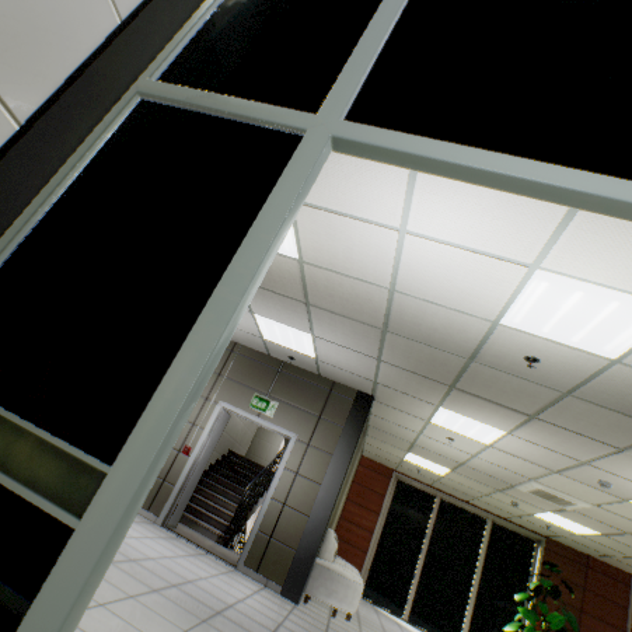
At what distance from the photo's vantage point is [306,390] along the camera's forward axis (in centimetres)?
809

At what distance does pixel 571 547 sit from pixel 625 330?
36.7 ft

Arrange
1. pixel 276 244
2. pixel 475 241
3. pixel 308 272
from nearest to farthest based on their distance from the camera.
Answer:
pixel 276 244 → pixel 475 241 → pixel 308 272

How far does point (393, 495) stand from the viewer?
13247 millimetres

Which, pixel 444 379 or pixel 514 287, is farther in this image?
pixel 444 379

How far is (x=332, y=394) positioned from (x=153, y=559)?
392 centimetres

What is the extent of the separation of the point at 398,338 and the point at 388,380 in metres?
1.61

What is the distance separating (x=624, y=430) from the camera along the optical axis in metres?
5.27

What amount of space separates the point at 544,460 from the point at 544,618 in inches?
264

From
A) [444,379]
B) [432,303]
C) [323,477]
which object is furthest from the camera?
[323,477]

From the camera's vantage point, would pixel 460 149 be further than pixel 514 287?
No

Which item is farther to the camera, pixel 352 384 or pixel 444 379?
pixel 352 384

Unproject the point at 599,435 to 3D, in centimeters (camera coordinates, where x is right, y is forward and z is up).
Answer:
(331, 563, -137)

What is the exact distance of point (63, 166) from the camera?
1.29 meters

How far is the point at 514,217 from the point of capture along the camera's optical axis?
3087mm

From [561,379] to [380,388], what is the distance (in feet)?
10.1

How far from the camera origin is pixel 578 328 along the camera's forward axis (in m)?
3.92

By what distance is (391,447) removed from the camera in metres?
11.0

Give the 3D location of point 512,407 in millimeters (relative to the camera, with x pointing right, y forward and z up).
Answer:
(2457, 5941, -1125)

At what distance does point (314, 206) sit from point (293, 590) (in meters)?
5.75

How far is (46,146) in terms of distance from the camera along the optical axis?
4.00ft

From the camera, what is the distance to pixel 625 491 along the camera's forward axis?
6967 mm

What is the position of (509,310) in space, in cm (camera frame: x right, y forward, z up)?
(169, 408, 7)
